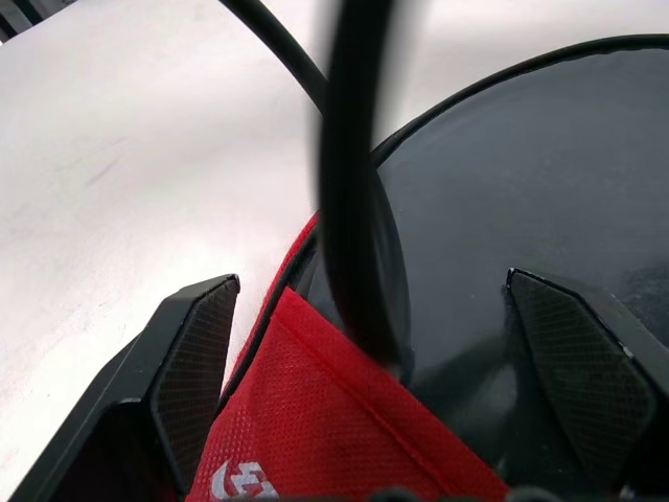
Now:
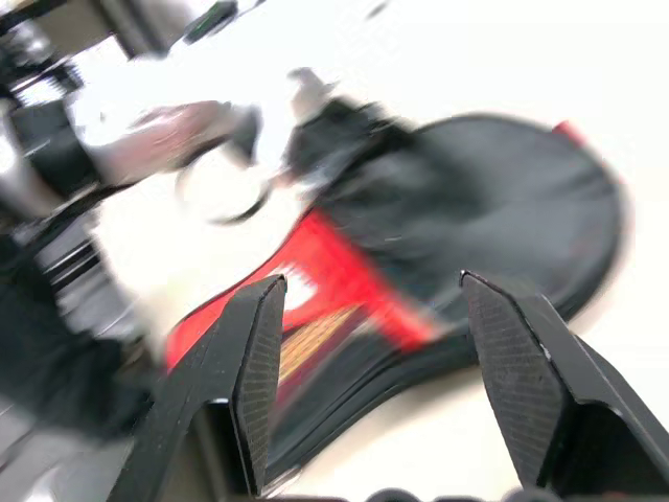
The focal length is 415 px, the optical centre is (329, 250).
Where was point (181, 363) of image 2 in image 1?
on the gripper
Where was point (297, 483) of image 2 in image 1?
out of view
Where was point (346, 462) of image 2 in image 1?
out of view
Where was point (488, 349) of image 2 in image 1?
on the gripper
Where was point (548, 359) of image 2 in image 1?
on the gripper
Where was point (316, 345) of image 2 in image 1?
out of view
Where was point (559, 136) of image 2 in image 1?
out of view
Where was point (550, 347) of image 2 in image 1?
on the gripper
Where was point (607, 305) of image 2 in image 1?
out of view
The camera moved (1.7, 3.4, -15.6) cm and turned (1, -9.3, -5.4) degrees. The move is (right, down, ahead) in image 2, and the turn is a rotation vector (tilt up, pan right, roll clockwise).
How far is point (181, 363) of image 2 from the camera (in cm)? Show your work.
Same point in image 1: it moves with the camera, so can't triangulate
Depth ~ 6.8 cm
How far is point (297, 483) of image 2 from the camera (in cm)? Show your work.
Same point in image 1: out of view, so can't triangulate
Depth ~ 21.0 cm
